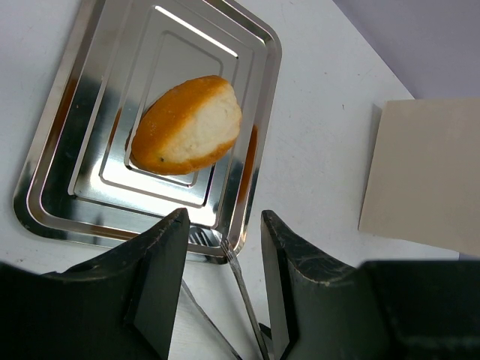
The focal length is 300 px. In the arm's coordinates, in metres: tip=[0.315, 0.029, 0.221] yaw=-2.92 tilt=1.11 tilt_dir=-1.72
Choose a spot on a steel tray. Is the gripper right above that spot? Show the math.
Steel tray: pixel (80, 193)
Where the gripper would land: (120, 214)
Error right in the image ≈ -0.040 m
Error up in the image ≈ 0.022 m
Image right, in the arm's axes = (cos(yaw), sin(yaw)) = (cos(-2.92), sin(-2.92)) = (-0.976, -0.220)
Image up, in the arm's axes = (-sin(yaw), cos(yaw)) = (0.220, -0.976)
Move = error right × image right + error up × image up = -0.040 × (-0.976, -0.220) + 0.022 × (0.220, -0.976) = (0.044, -0.013) m
New position = tip + move = (0.315, 0.029) + (0.044, -0.013) = (0.359, 0.016) m
Distance to move = √(0.044² + (-0.013)²) = 0.046 m
Lined up (within 0.02 m)? 0.046 ≥ 0.02, so no
